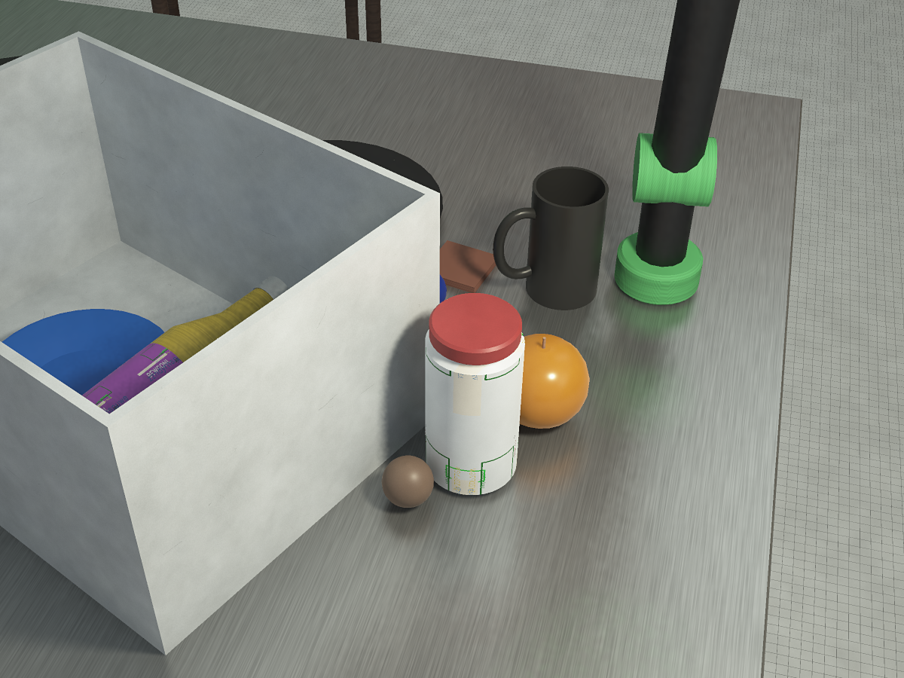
Input: From the tile at (465,266), how far is the jar at (473,392)?
Output: 30.8 cm
Input: From the point at (791,445), how far is the mug at (560,237)?
Output: 95.5 cm
Input: From the point at (6,307), how far is the ball at (407,481)?
Output: 44.4 cm
